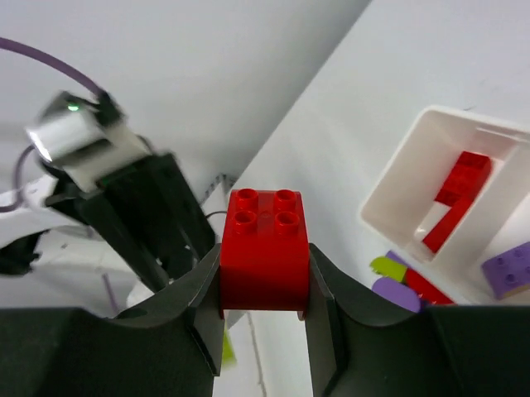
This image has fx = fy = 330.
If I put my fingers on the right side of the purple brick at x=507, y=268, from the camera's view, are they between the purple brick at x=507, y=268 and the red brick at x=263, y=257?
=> No
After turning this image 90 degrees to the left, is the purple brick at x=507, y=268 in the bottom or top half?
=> Top
